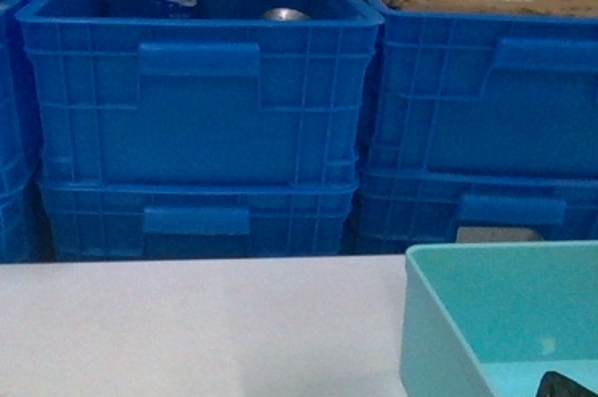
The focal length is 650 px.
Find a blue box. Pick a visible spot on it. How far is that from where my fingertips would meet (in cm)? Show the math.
Where the fingertips would meet: at (268, 391), depth ≈ 10.0 cm
Blue box: at (222, 98), depth ≈ 58.0 cm
Forward = object depth - fingertip depth = 58.0 - 10.0 = 48.0 cm
Right of the fingertips ≈ 0.0 cm
Down from the fingertips ≈ -15.4 cm
Straight-line distance = sqrt(forward^2 + right^2 + down^2) = sqrt(48.0^2 + 0.0^2 + (-15.4)^2) = 50.4 cm
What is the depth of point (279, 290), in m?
0.566
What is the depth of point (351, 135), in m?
0.607
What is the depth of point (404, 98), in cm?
62.5
